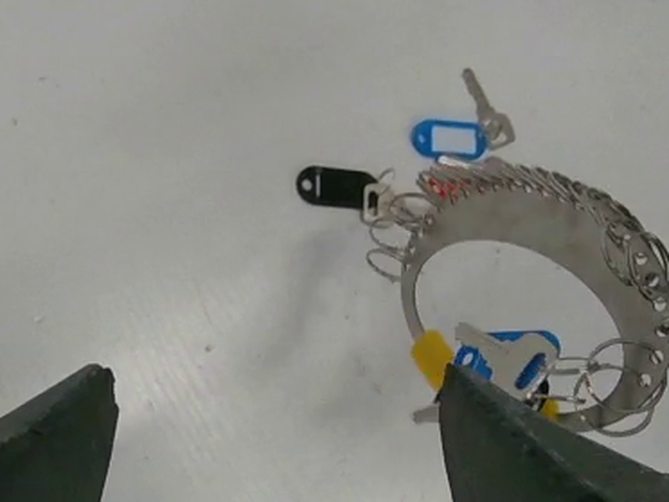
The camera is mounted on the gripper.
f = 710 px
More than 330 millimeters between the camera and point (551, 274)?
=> Yes
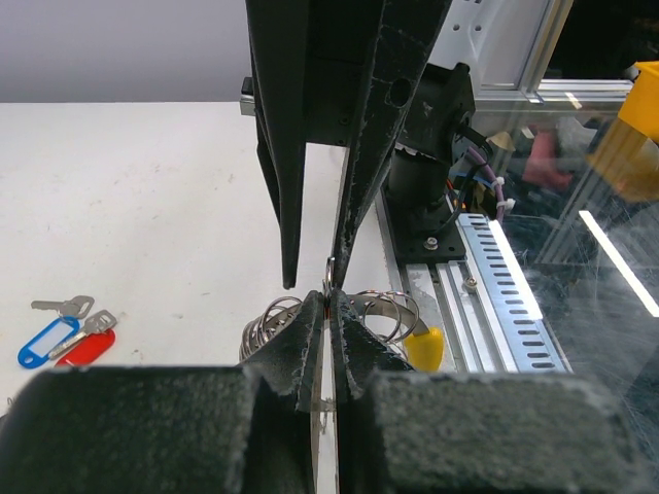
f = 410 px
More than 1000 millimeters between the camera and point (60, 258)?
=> No
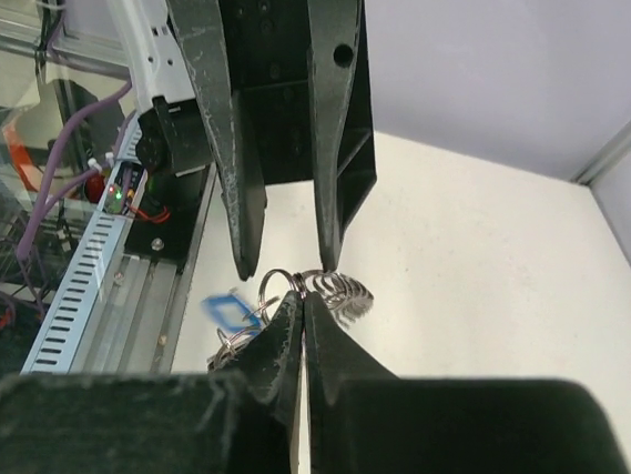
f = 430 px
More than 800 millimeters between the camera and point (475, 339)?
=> No
